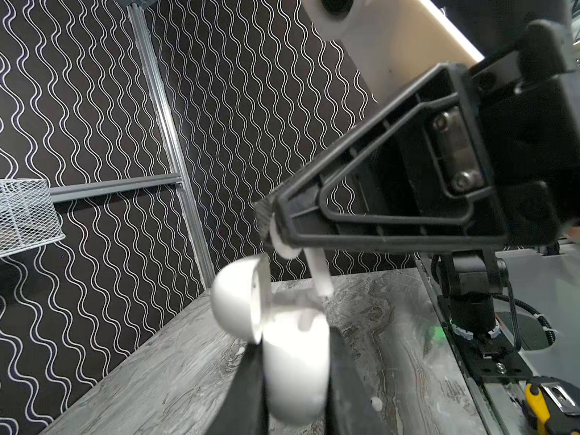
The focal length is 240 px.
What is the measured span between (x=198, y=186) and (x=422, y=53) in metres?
0.889

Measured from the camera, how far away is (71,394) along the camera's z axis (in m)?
0.553

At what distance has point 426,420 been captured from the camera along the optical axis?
0.314 metres

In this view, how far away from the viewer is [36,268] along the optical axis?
1.739ft

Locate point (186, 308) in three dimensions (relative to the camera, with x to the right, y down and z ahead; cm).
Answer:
(-32.9, 26.8, 80.6)

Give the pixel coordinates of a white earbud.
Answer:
[317, 273]

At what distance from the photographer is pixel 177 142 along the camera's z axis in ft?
2.873

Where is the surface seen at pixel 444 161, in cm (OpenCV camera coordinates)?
(5.9, -2.0, 8.9)

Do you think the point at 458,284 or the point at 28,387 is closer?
the point at 458,284

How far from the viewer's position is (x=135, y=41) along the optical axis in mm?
808

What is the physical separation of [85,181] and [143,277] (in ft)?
0.923

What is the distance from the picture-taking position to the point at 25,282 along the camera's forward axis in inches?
20.21

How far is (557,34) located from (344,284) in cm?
66.1

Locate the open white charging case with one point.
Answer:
(293, 392)

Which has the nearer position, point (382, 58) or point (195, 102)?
point (382, 58)

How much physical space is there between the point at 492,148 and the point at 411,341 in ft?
1.443

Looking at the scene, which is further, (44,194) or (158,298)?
(158,298)

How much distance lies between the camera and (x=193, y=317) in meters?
0.736

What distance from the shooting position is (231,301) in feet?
0.249
